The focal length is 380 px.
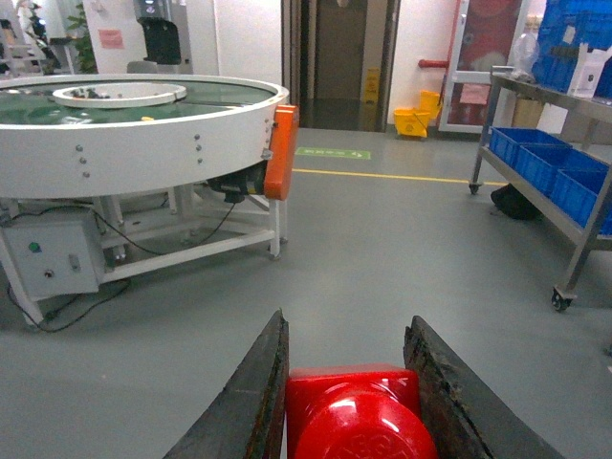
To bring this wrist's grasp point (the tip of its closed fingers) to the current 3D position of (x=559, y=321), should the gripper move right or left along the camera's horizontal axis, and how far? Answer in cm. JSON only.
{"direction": "right", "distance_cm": 111.3}

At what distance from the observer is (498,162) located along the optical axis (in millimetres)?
2554

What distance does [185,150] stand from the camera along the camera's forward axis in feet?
4.595

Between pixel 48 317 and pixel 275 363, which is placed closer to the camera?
pixel 275 363

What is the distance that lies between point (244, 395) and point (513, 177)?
263.1 centimetres

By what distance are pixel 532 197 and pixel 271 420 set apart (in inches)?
93.26

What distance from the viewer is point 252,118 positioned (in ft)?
5.214

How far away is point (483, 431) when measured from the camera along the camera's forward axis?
2.48 inches

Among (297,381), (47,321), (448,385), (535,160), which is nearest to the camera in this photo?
(448,385)

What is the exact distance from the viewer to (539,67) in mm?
2381

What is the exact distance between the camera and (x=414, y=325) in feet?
0.294

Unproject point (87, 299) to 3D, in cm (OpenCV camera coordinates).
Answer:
(-103.6, 28.2, 177.4)

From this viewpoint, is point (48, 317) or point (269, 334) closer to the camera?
point (269, 334)

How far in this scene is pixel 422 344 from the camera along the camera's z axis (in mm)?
82

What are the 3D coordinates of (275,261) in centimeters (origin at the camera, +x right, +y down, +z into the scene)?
(-19.5, 12.4, 210.6)

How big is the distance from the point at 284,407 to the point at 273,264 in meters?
1.996

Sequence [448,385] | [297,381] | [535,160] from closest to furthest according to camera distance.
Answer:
[448,385]
[297,381]
[535,160]

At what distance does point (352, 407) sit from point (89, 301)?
199.8 cm

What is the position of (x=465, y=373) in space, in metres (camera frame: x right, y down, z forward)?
(0.029, 0.026, 0.073)

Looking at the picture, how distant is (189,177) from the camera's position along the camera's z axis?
1.445 meters

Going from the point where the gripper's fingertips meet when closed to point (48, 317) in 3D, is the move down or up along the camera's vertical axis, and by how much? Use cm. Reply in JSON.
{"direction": "down", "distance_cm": 32.0}

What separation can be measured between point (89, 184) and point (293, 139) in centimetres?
88.0

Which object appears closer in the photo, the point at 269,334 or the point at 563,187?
the point at 269,334

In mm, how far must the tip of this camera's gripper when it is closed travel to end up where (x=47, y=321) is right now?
1948

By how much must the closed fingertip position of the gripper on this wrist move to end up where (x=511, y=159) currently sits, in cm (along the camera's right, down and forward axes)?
(126.4, -53.2, 233.5)

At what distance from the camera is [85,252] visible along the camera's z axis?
147.5 cm
